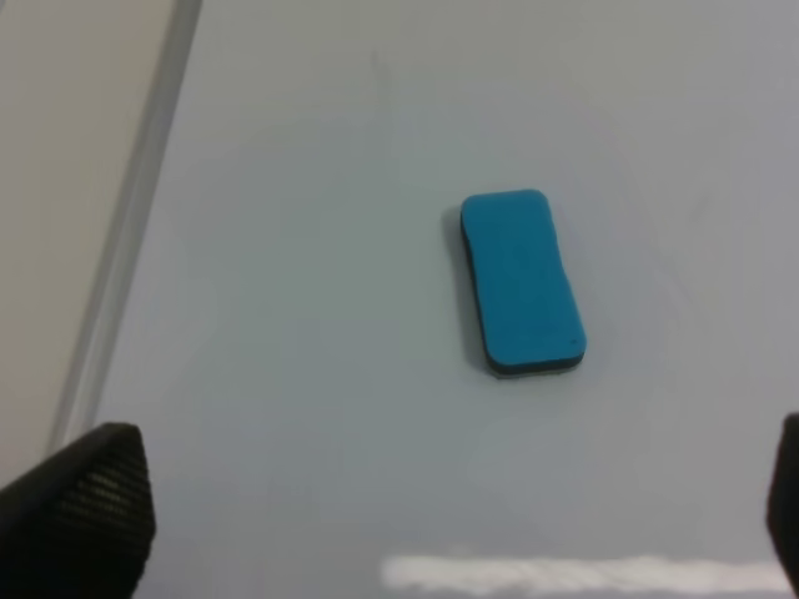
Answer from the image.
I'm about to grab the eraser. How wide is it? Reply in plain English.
My estimate is 4.7 cm.

